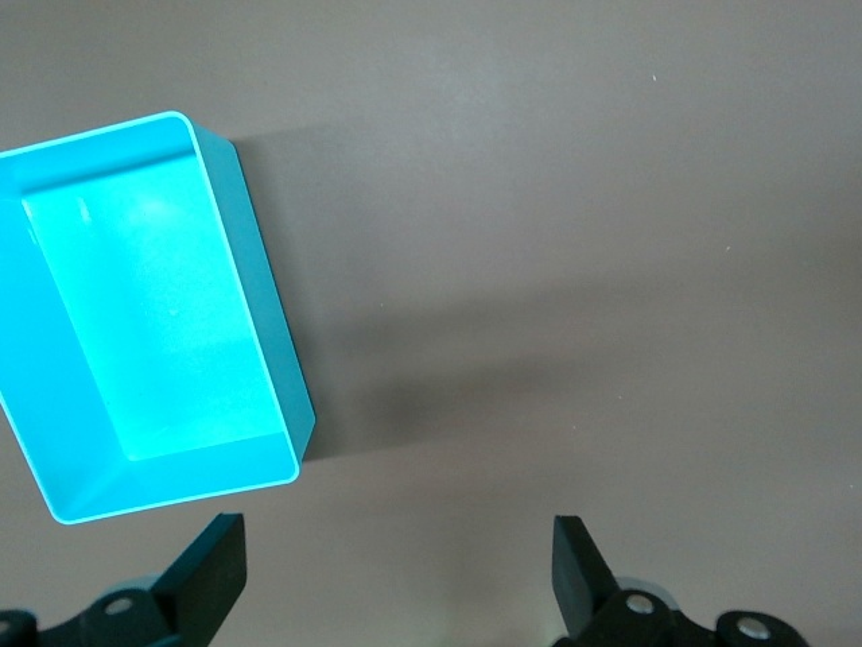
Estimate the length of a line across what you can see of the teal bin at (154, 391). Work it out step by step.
True span ≈ 32.3 cm
Edge pixels: (88, 133), (180, 500)
Span in the image = √((180 - 88)² + (500 - 133)²) = 378 px
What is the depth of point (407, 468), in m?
0.58
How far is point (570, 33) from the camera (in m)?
0.46
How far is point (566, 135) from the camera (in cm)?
48.4
